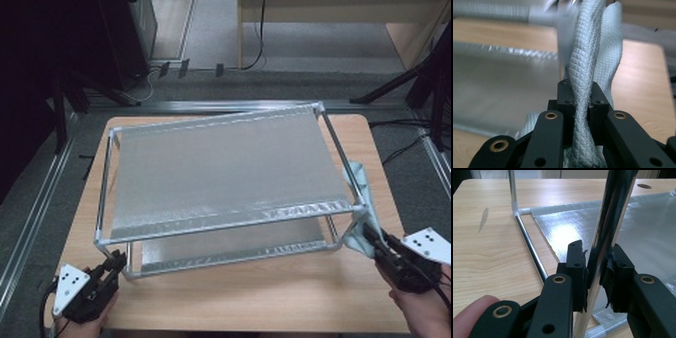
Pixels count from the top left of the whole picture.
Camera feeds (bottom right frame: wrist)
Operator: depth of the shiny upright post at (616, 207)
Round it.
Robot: ~7 cm.
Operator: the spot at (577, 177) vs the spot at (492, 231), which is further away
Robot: The spot at (577, 177).
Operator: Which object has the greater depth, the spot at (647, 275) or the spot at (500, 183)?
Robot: The spot at (500, 183).
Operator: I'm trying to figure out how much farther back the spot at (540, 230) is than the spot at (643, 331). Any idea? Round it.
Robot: ~22 cm.
